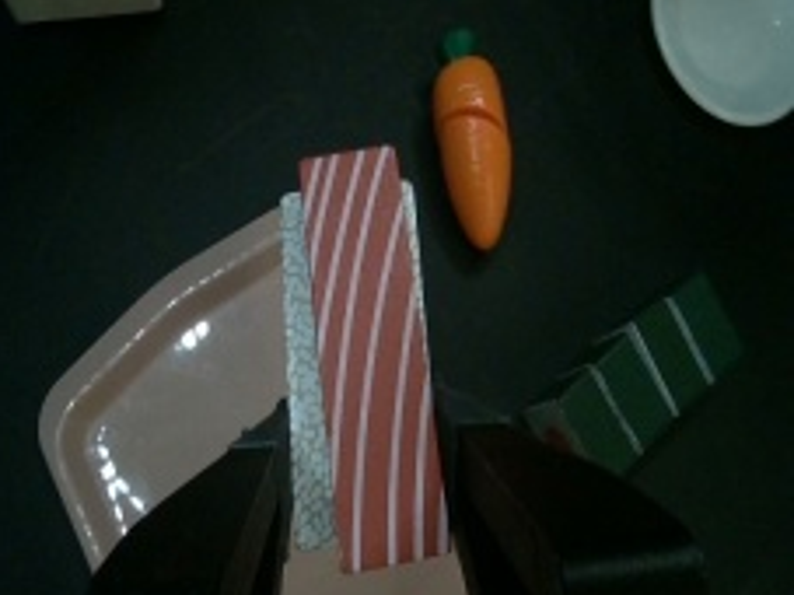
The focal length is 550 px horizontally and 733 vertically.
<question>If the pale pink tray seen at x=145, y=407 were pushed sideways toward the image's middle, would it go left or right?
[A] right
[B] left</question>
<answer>[A]</answer>
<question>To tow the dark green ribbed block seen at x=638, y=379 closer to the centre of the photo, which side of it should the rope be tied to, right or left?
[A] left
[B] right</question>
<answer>[A]</answer>
